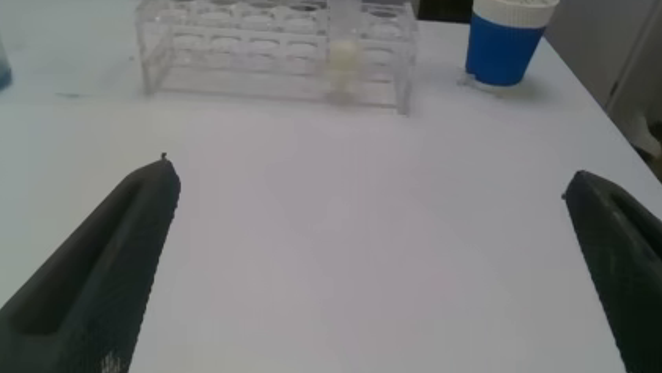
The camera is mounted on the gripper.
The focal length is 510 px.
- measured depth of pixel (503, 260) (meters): 0.322
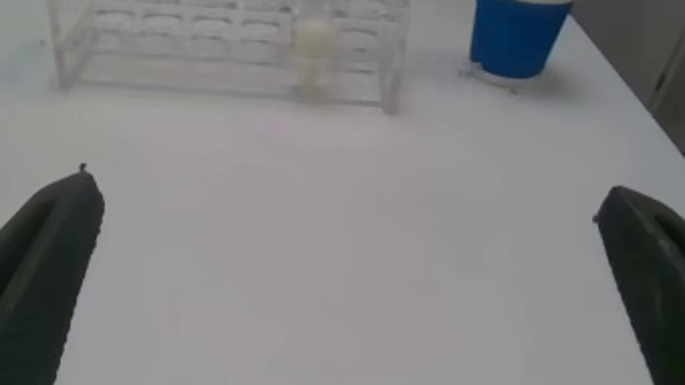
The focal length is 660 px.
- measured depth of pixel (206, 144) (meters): 0.410
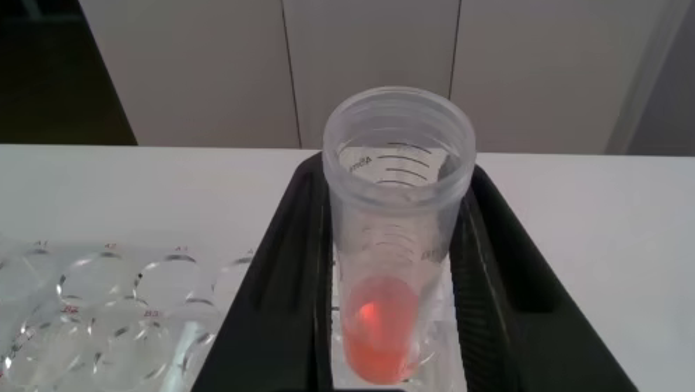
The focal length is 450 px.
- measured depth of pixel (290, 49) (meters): 1.070
